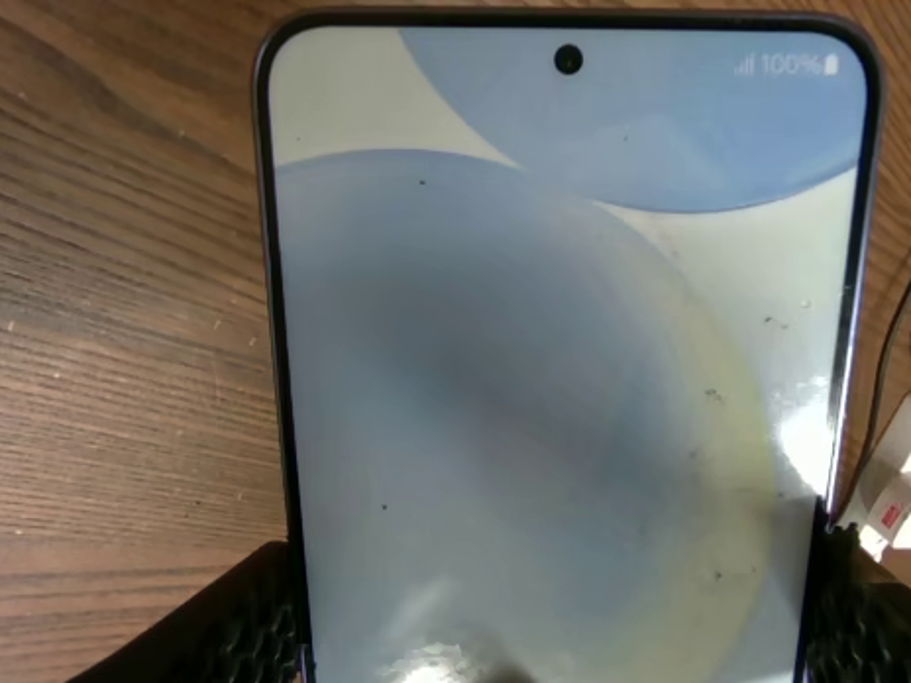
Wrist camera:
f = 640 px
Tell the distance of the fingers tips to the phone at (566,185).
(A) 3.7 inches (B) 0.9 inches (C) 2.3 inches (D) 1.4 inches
C
